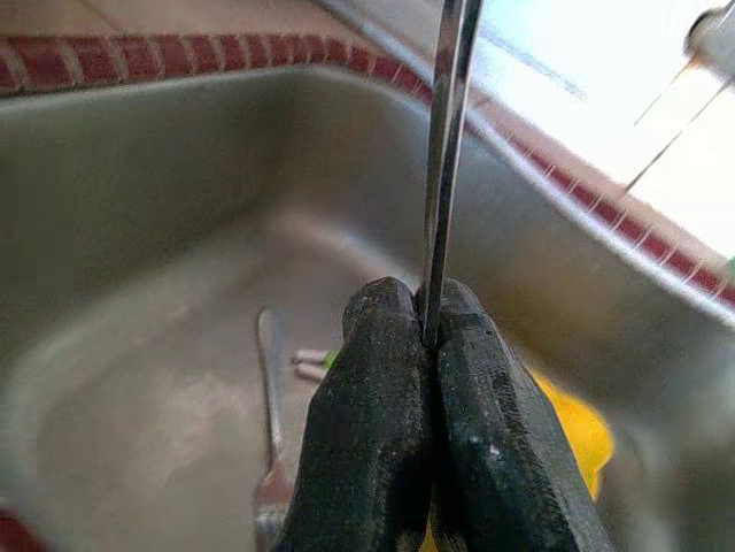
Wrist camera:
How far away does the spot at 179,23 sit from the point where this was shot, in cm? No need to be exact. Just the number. 23
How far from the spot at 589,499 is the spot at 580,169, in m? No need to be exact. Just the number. 0.34
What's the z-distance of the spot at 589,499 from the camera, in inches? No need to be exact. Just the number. 2
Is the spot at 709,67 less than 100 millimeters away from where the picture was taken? no
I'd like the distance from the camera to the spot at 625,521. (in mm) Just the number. 311
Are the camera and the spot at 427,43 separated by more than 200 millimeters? yes
